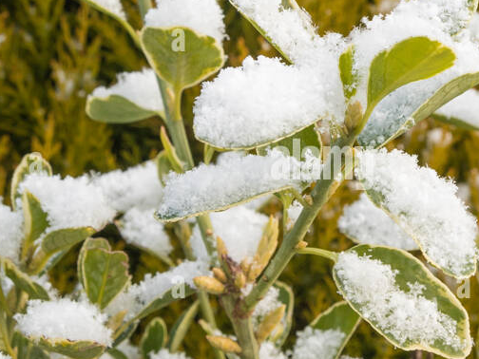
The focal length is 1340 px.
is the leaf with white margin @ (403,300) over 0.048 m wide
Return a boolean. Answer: false
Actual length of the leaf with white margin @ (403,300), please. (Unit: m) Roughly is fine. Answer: 0.05 m
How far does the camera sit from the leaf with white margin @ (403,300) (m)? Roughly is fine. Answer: 0.39 m
